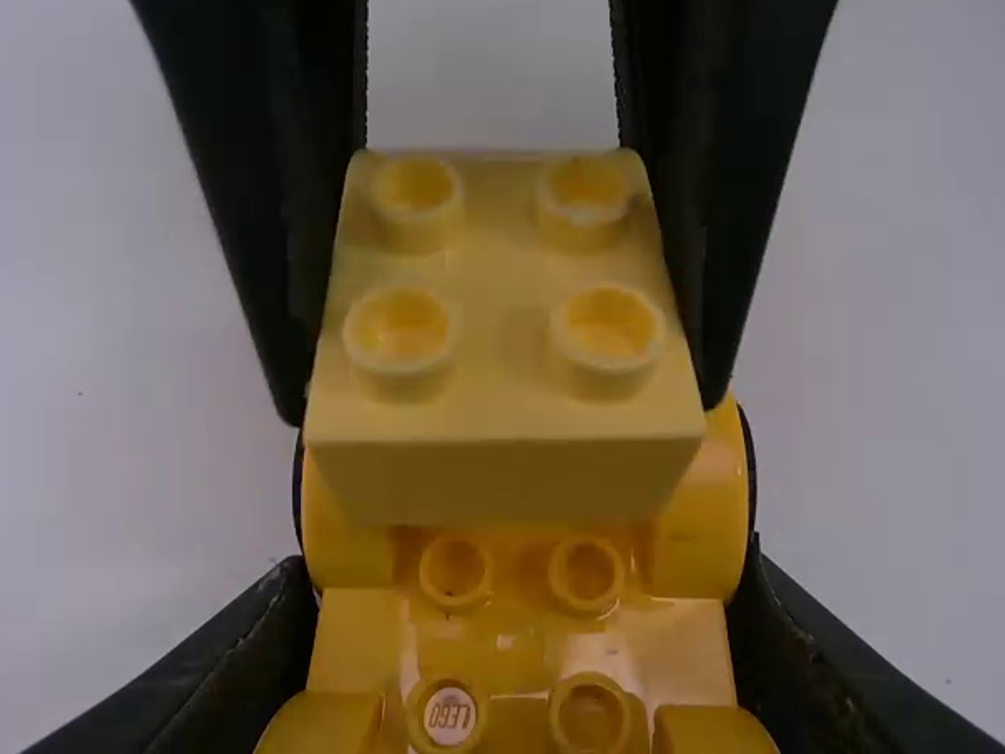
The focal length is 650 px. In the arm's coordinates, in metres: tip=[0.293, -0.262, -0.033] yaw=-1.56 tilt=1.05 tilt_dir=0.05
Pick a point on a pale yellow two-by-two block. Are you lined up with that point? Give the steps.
Pale yellow two-by-two block: pixel (504, 321)
Going straight down, the gripper lands at: (505, 597)
Error right in the picture: about 0.003 m
Error up in the picture: about 0.014 m
Picture right, in the arm's axes = (cos(yaw), sin(yaw)) = (cos(-1.56), sin(-1.56)) = (0.011, -1.000)
Picture up, in the arm's axes = (-sin(yaw), cos(yaw)) = (1.000, 0.011)
Move = error right * picture right + error up * picture up = 0.003 * (0.011, -1.000) + 0.014 * (1.000, 0.011) = (0.014, -0.003) m
New position = tip + move = (0.293, -0.262) + (0.014, -0.003) = (0.307, -0.265) m
Distance to move = sqrt(0.014^2 + (-0.003)^2) = 0.014 m
Lined up (within 0.02 m)? 0.014 < 0.02, so yes
